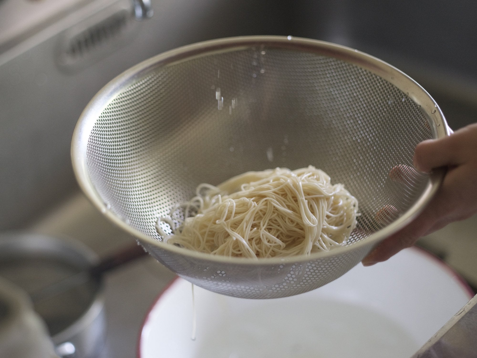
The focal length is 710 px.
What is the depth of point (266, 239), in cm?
41.7
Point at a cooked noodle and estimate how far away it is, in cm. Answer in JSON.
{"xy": [264, 215], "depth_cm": 42.5}
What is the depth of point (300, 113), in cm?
47.0
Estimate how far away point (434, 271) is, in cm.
48.9
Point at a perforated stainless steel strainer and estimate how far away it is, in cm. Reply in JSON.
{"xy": [255, 133], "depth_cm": 47.7}
